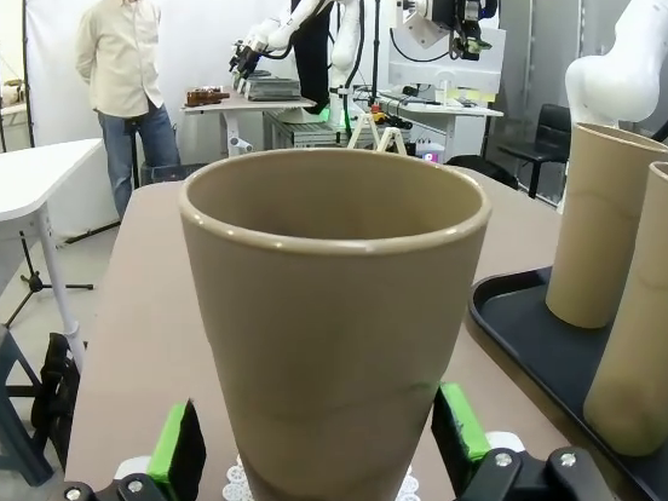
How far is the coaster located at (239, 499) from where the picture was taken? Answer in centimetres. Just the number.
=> 19
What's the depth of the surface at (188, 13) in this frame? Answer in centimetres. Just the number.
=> 237
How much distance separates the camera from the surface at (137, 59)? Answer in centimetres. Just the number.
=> 182
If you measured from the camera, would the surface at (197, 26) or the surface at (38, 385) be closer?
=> surface at (38, 385)
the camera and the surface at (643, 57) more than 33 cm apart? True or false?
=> True
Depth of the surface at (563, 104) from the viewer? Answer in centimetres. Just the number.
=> 316
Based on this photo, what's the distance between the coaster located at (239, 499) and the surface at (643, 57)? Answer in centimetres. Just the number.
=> 79
